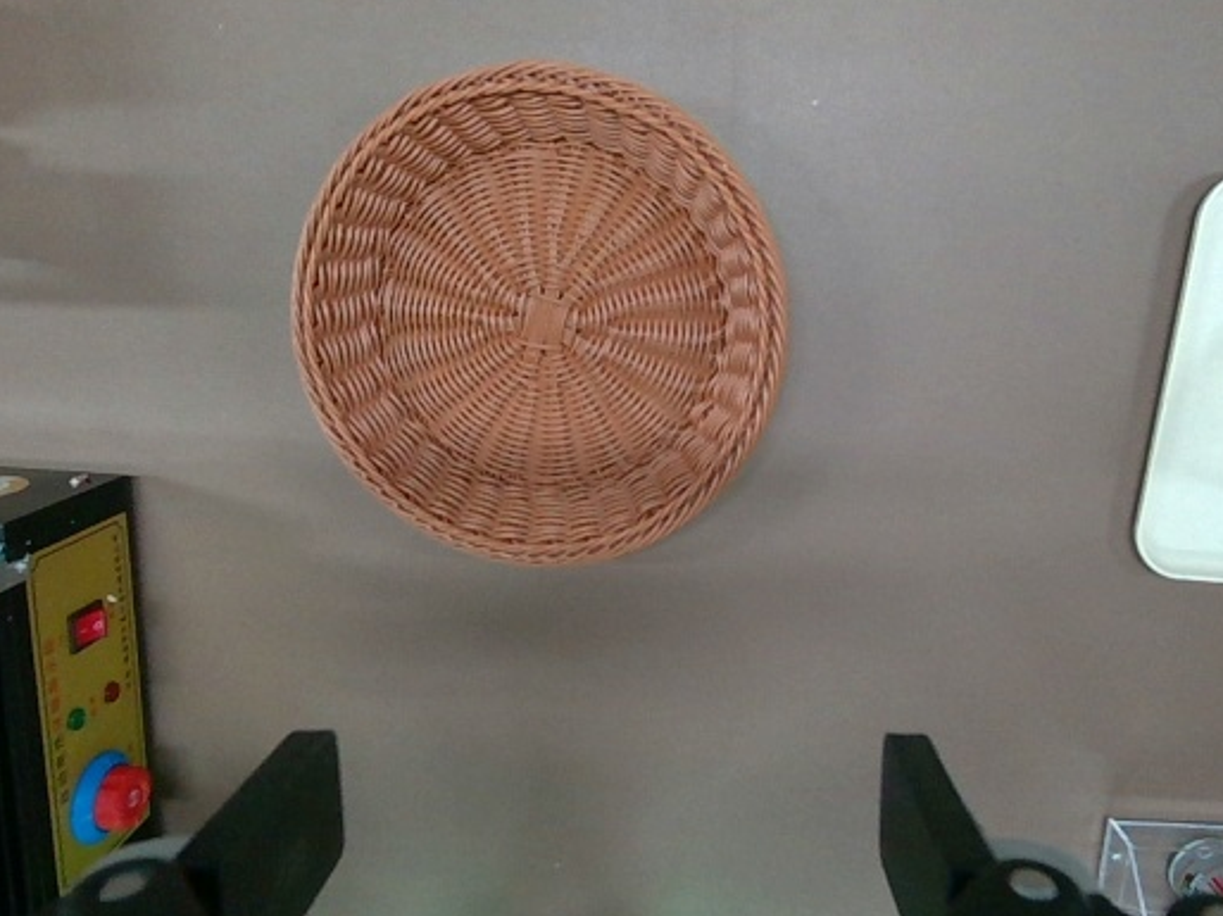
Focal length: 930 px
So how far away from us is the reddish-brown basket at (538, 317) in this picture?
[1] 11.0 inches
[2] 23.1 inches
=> [2]
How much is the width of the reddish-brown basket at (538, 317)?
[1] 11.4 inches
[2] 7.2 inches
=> [1]
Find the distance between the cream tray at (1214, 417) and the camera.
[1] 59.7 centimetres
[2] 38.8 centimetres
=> [1]
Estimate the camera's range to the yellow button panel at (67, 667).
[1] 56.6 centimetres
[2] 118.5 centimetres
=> [1]
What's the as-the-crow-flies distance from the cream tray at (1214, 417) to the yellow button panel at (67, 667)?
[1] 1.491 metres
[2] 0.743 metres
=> [2]
